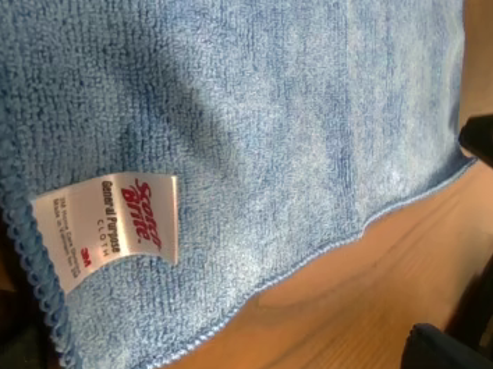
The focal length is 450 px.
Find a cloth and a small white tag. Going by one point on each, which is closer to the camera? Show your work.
Cloth: pixel (234, 60), depth ≈ 13.3 cm
Small white tag: pixel (107, 217), depth ≈ 10.3 cm
Comparison: 10.3 < 13.3
Answer: small white tag
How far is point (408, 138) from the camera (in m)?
0.241
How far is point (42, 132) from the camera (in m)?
0.088
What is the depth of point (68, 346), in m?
0.090
